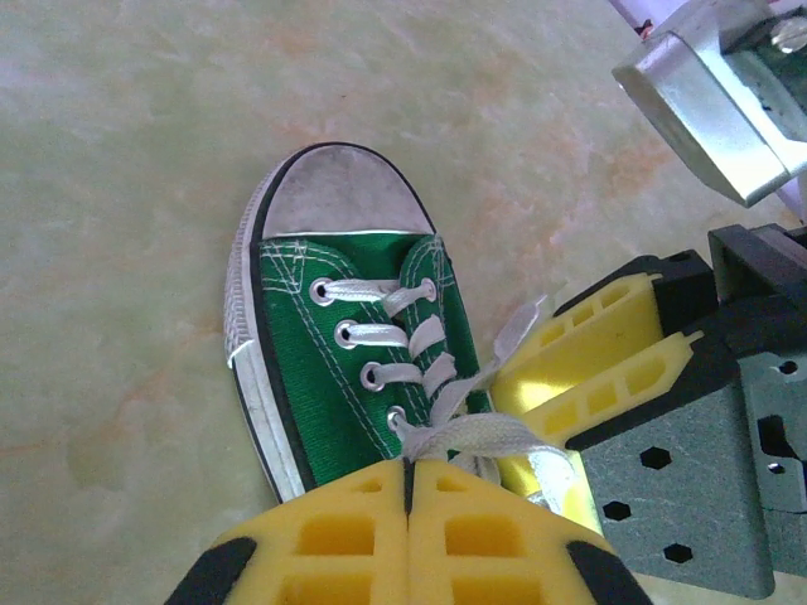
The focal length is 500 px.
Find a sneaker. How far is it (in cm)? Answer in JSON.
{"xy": [346, 322], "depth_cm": 16.9}
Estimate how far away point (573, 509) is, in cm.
11.6
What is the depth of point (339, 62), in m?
0.292
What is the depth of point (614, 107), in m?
0.447
